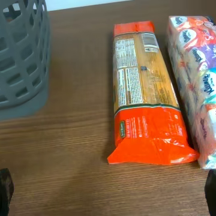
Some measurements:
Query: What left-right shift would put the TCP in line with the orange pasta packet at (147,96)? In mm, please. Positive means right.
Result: 48
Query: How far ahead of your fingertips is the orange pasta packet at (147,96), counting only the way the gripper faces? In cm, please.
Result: 16.6
